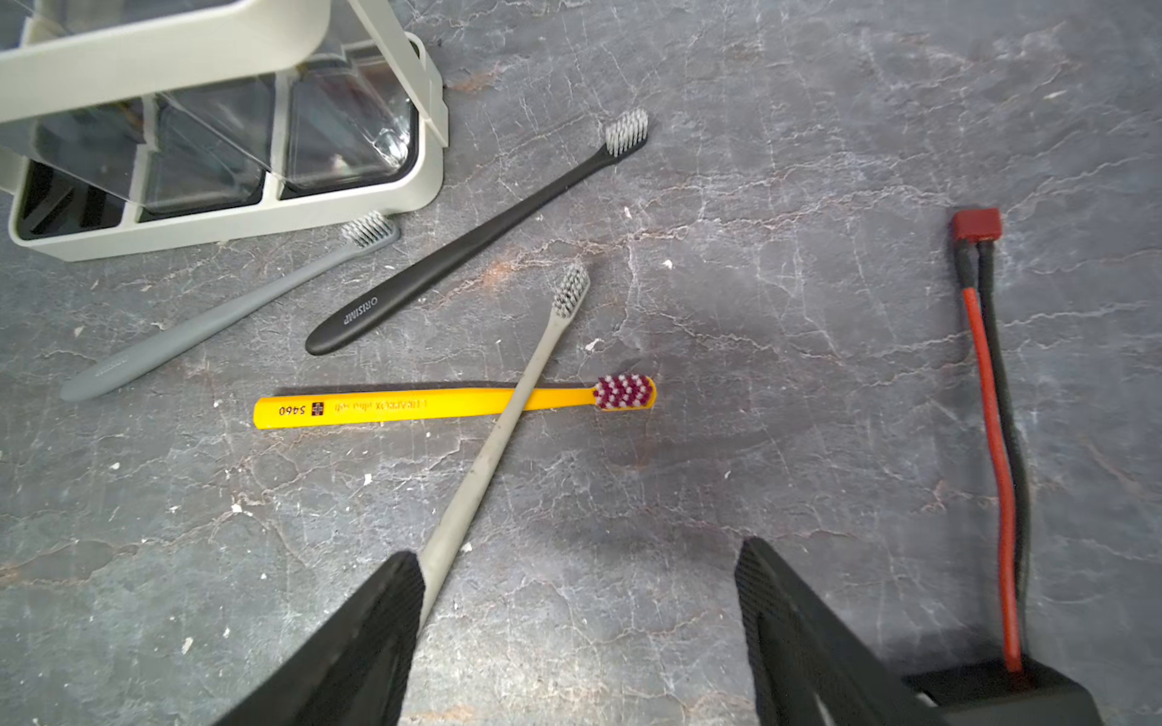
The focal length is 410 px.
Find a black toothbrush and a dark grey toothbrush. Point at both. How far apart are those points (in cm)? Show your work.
Black toothbrush: at (479, 240), depth: about 19.2 cm
Dark grey toothbrush: at (219, 316), depth: about 20.0 cm
Difference in the image plane: about 13.4 cm
Depth difference = 20.0 - 19.2 = 0.8 cm
Distance = sqrt(difference in the image plane^2 + depth difference^2) = sqrt(13.4^2 + 0.8^2) = 13.4 cm
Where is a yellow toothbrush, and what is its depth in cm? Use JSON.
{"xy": [376, 406], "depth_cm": 17.7}
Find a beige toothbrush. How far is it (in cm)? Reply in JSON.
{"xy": [503, 428], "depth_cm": 16.8}
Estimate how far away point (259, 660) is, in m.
0.172
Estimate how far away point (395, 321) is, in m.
0.194
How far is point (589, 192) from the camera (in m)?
0.194
